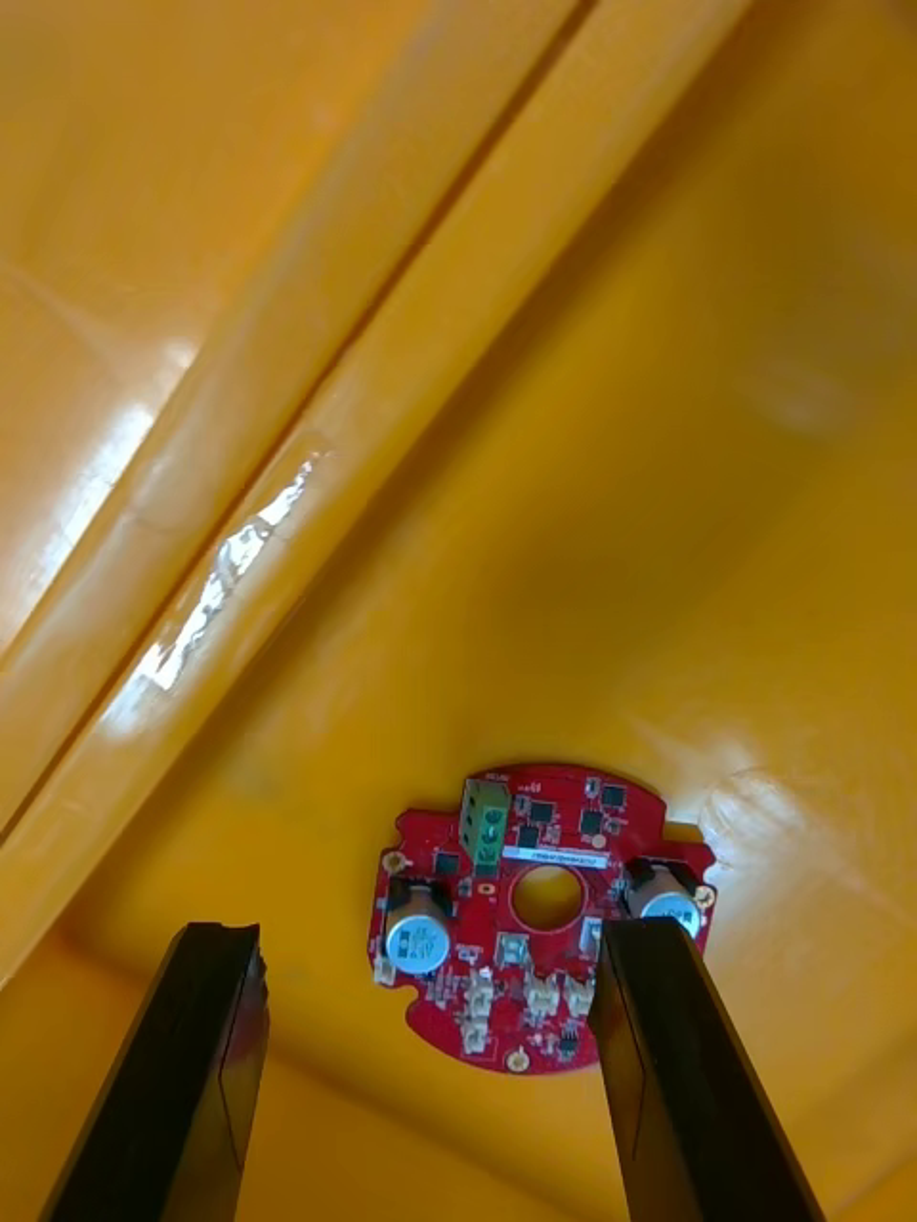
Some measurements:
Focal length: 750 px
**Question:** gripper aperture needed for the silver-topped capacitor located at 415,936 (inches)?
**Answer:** 0.6 in

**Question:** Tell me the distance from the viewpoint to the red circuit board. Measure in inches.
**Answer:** 7.7 in

